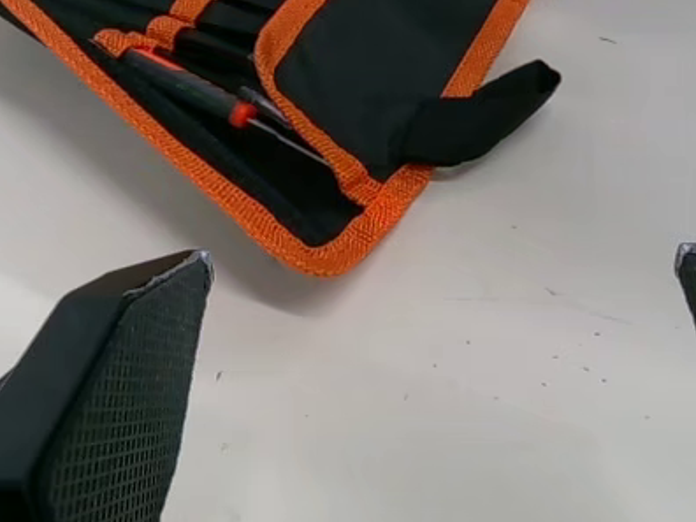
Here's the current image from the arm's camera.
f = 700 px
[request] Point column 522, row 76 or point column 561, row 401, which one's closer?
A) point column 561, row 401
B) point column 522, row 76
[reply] A
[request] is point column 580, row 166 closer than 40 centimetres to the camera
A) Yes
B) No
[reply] A
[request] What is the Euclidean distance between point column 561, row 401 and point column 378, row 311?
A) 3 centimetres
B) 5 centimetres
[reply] B
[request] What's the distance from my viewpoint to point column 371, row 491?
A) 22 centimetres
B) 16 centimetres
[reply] B
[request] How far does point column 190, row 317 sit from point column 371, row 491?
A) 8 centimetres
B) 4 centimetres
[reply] A
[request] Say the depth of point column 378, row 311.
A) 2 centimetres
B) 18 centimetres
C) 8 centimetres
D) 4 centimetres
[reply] B
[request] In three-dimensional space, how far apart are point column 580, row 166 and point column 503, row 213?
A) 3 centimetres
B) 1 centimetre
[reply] A
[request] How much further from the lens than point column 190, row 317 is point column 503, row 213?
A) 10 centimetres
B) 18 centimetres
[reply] A
